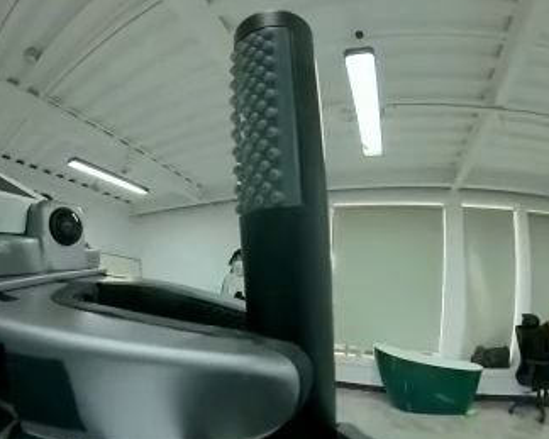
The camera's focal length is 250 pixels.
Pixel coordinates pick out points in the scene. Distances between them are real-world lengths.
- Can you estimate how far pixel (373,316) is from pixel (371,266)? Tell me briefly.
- Straight line: 0.76 m.
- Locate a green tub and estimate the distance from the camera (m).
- (436,373), 2.17 m
